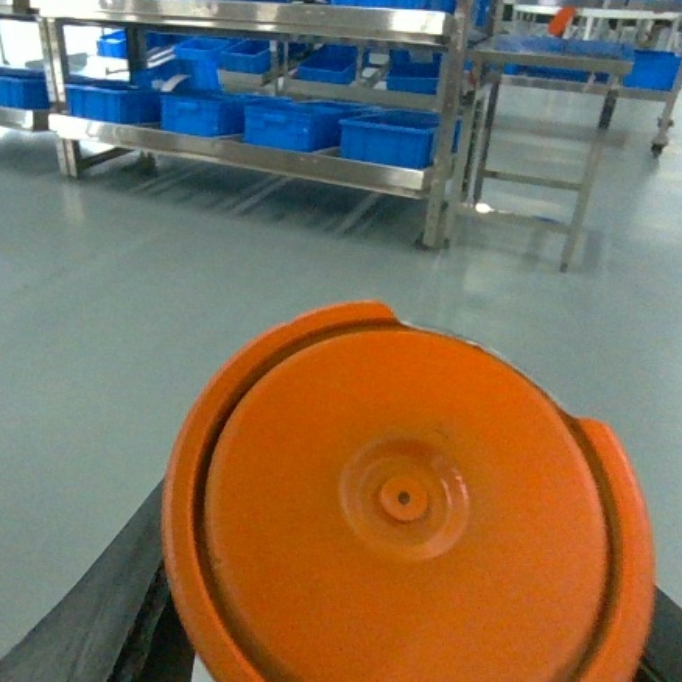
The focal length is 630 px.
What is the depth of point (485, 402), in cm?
6.8
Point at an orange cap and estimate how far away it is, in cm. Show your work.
Location: (390, 511)
Opposite edges: (165, 492), (639, 492)
Apparent span = 639 - 165 = 474 px
Real span ≈ 5.1 cm
Depth = focal length × real span / apparent span = 630 × 5.1 / 474 = 6.8 cm
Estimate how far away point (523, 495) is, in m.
0.07
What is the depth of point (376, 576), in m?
0.07
